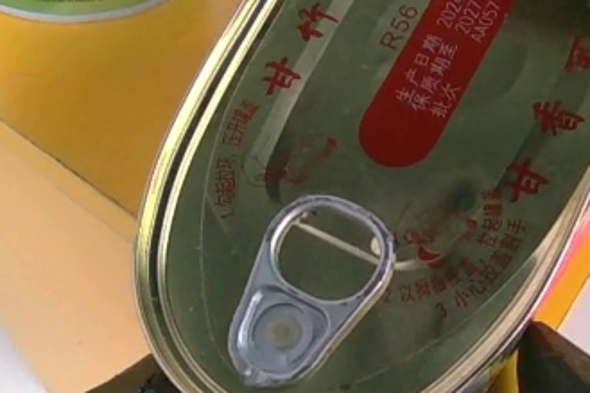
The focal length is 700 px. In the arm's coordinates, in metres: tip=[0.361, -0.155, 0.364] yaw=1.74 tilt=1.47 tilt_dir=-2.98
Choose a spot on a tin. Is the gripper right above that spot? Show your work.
Tin: pixel (397, 140)
Going straight down, the gripper lands at: (366, 341)
Error right in the image ≈ -0.002 m
Error up in the image ≈ 0.013 m
Image right, in the arm's axes = (cos(yaw), sin(yaw)) = (cos(1.74), sin(1.74)) = (-0.168, 0.986)
Image up, in the arm's axes = (-sin(yaw), cos(yaw)) = (-0.986, -0.168)
Move = error right × image right + error up × image up = -0.002 × (-0.168, 0.986) + 0.013 × (-0.986, -0.168) = (-0.012, -0.004) m
New position = tip + move = (0.361, -0.155) + (-0.012, -0.004) = (0.349, -0.159) m
Length of the move = √((-0.012)² + (-0.004)²) = 0.013 m
Lined up (within 0.02 m)? 0.013 < 0.02, so yes
